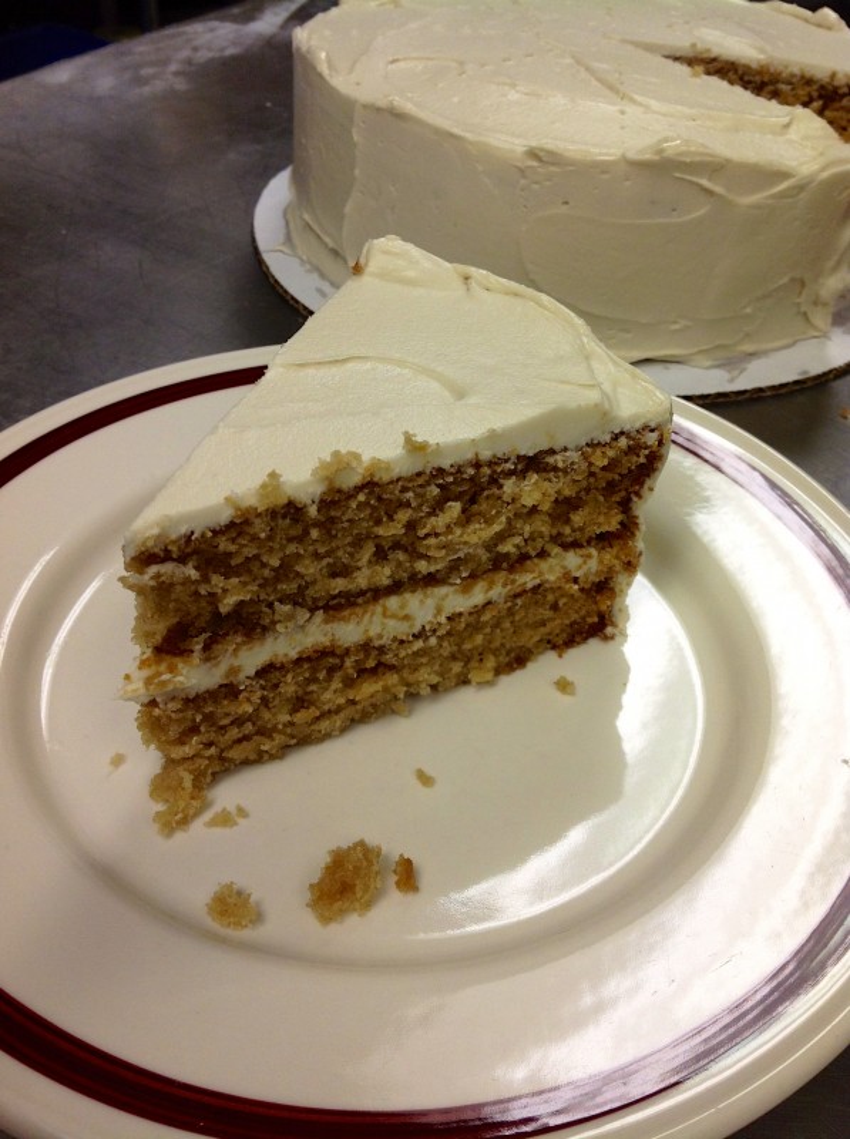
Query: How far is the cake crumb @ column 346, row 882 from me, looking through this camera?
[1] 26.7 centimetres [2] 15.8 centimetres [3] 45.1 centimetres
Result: 1
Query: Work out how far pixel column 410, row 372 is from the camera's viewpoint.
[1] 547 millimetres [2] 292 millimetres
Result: 2
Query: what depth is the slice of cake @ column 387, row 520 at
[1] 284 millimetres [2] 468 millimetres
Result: 1
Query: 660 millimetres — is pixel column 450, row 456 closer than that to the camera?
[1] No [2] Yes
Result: 2
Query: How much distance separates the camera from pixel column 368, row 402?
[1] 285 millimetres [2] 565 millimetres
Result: 1
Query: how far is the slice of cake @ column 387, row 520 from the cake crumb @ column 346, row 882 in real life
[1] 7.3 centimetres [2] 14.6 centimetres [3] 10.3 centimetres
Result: 1
